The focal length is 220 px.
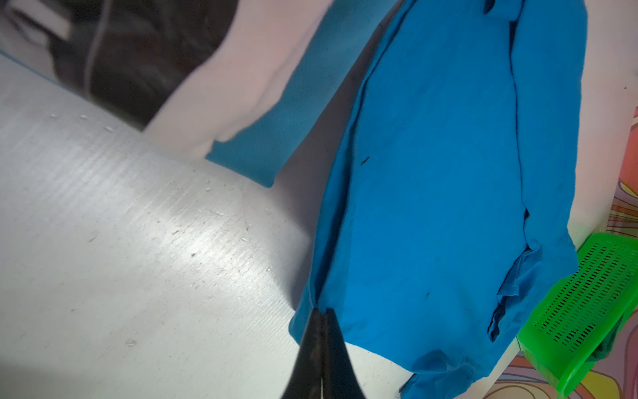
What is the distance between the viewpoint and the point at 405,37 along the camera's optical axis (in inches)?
5.15

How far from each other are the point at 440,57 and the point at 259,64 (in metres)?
0.138

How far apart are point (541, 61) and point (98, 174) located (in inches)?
12.57

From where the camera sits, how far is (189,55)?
0.177ft

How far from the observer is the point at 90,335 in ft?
0.393

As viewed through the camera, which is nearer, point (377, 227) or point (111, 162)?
point (111, 162)

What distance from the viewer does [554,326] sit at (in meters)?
0.458

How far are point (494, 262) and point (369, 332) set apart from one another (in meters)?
0.209

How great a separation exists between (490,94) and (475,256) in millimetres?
177

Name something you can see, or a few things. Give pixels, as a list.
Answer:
- lighter blue t-shirt (276, 138)

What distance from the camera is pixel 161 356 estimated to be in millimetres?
142

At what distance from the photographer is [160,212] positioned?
0.115m

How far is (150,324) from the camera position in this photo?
132 millimetres

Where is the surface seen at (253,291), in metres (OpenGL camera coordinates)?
(-0.047, -0.063, -0.156)

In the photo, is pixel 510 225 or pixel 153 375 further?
pixel 510 225

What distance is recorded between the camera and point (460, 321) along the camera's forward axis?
31.8cm

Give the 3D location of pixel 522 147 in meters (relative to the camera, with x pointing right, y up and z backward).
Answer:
(0.206, 0.046, -0.227)

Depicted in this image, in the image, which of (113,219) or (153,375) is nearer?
(113,219)
